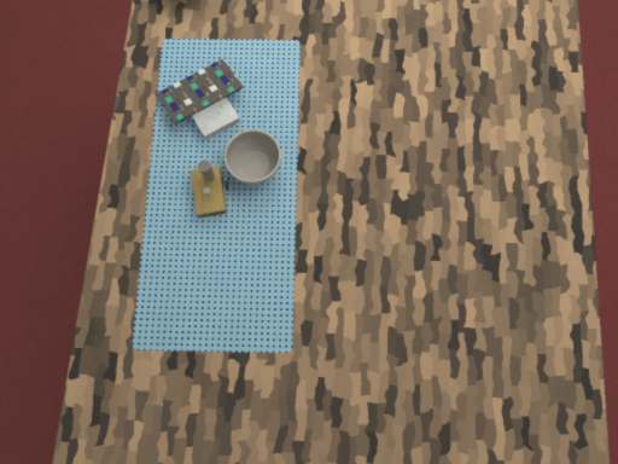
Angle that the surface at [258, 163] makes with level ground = 0 degrees
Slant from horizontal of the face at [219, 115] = 0 degrees
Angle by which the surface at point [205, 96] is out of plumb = 75 degrees
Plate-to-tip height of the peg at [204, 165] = 5.2cm
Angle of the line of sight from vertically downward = 16 degrees
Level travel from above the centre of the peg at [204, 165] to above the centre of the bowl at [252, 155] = 9.0cm
